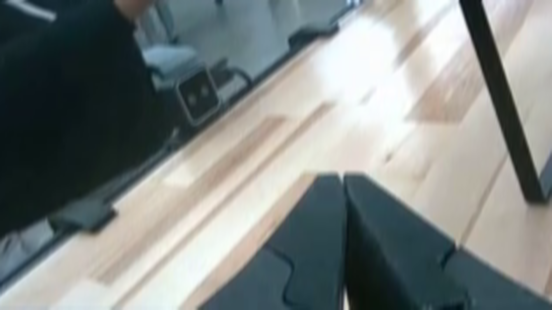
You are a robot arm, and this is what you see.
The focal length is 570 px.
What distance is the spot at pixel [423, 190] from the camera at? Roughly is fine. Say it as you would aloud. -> Three hundred fifty-one millimetres.
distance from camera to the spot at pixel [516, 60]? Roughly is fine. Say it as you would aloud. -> Four hundred sixty-eight millimetres.
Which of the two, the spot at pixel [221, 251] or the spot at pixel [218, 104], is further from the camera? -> The spot at pixel [218, 104].
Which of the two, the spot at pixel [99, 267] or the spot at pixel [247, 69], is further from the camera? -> The spot at pixel [247, 69].
